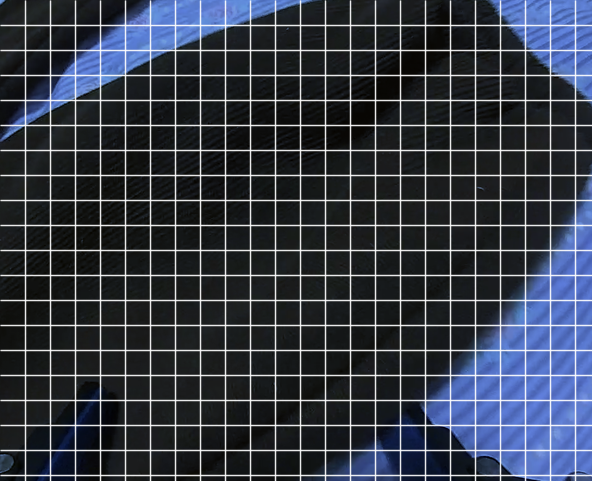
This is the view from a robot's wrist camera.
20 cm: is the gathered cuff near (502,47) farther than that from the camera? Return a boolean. False
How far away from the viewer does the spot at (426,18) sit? Approximately 11.5 cm.
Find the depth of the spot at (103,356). Approximately 10.0 cm.
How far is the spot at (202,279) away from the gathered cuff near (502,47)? Approximately 13.5 cm.
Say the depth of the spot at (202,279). Approximately 10.6 cm.
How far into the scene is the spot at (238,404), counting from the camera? Approximately 8.2 cm.
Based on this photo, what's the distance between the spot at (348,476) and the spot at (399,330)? Approximately 5.2 cm.
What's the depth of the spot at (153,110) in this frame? Approximately 10.9 cm.
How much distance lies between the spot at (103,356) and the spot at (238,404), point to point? Approximately 4.9 cm.
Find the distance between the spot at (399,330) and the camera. Approximately 9.1 cm.
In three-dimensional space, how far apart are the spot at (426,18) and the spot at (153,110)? Approximately 10.1 cm.
